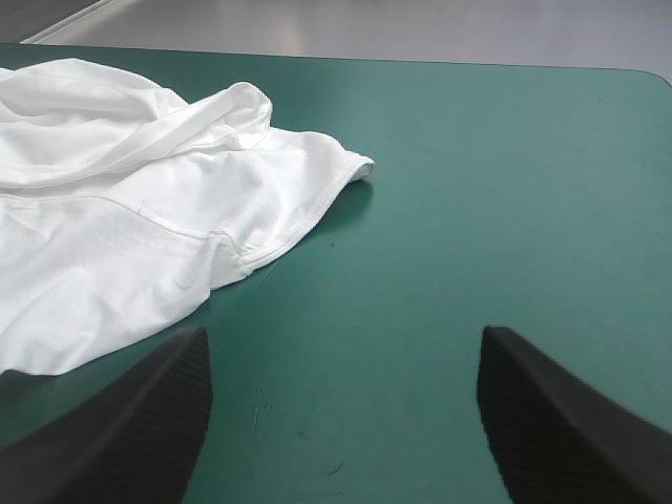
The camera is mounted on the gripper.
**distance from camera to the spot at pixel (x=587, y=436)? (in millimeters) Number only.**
75

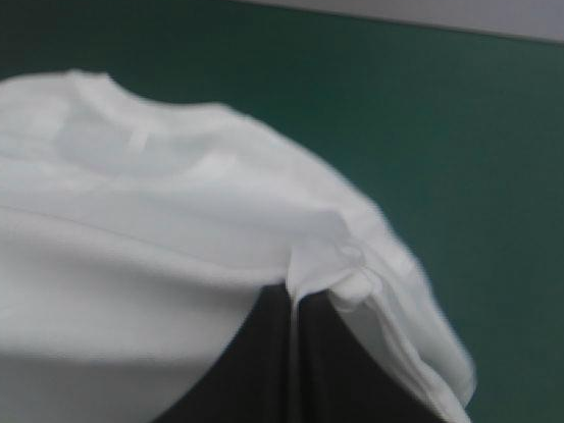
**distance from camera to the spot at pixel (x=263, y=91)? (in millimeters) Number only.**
435

